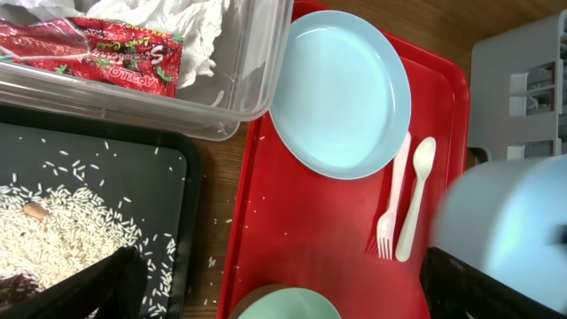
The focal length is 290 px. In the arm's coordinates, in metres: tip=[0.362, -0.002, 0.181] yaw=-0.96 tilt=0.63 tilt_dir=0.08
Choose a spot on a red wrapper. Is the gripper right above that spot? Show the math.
Red wrapper: pixel (117, 53)
Spot straight below the gripper: (212, 210)
Gap right in the picture ≈ -0.080 m
Gap up in the picture ≈ 0.123 m
Picture right, in the arm's axes = (cos(yaw), sin(yaw)) = (cos(-0.96), sin(-0.96)) = (0.574, -0.819)
Picture up, in the arm's axes = (-sin(yaw), cos(yaw)) = (0.819, 0.574)
Move = gap right * picture right + gap up * picture up = -0.080 * (0.574, -0.819) + 0.123 * (0.819, 0.574) = (0.055, 0.136) m
Target = tip + move = (0.362, -0.002) + (0.055, 0.136) = (0.417, 0.134) m
Length of the move = sqrt(0.055^2 + 0.136^2) = 0.147 m
Lined up (within 0.02 m)? 0.147 >= 0.02, so no
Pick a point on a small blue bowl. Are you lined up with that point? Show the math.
Small blue bowl: pixel (341, 110)
Spot straight below the gripper: (212, 210)
Gap right in the picture ≈ 0.141 m
Gap up in the picture ≈ 0.110 m
Picture right, in the arm's axes = (cos(yaw), sin(yaw)) = (cos(-0.96), sin(-0.96)) = (0.574, -0.819)
Picture up, in the arm's axes = (-sin(yaw), cos(yaw)) = (0.819, 0.574)
Move = gap right * picture right + gap up * picture up = 0.141 * (0.574, -0.819) + 0.110 * (0.819, 0.574) = (0.171, -0.052) m
Target = tip + move = (0.362, -0.002) + (0.171, -0.052) = (0.533, -0.054) m
Length of the move = sqrt(0.171^2 + (-0.052)^2) = 0.179 m
Lined up (within 0.02 m)? 0.179 >= 0.02, so no
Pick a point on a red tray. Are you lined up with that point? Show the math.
Red tray: pixel (307, 213)
Spot straight below the gripper: (212, 210)
Gap right in the picture ≈ 0.100 m
Gap up in the picture ≈ -0.007 m
Picture right, in the arm's axes = (cos(yaw), sin(yaw)) = (cos(-0.96), sin(-0.96)) = (0.574, -0.819)
Picture up, in the arm's axes = (-sin(yaw), cos(yaw)) = (0.819, 0.574)
Move = gap right * picture right + gap up * picture up = 0.100 * (0.574, -0.819) + (-0.007) * (0.819, 0.574) = (0.052, -0.086) m
Target = tip + move = (0.362, -0.002) + (0.052, -0.086) = (0.414, -0.088) m
Length of the move = sqrt(0.052^2 + (-0.086)^2) = 0.100 m
Lined up (within 0.02 m)? 0.100 >= 0.02, so no
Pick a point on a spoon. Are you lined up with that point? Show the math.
Spoon: pixel (423, 155)
Spot straight below the gripper: (212, 210)
Gap right in the picture ≈ 0.257 m
Gap up in the picture ≈ 0.063 m
Picture right, in the arm's axes = (cos(yaw), sin(yaw)) = (cos(-0.96), sin(-0.96)) = (0.574, -0.819)
Picture up, in the arm's axes = (-sin(yaw), cos(yaw)) = (0.819, 0.574)
Move = gap right * picture right + gap up * picture up = 0.257 * (0.574, -0.819) + 0.063 * (0.819, 0.574) = (0.199, -0.174) m
Target = tip + move = (0.362, -0.002) + (0.199, -0.174) = (0.561, -0.176) m
Length of the move = sqrt(0.199^2 + (-0.174)^2) = 0.264 m
Lined up (within 0.02 m)? 0.264 >= 0.02, so no
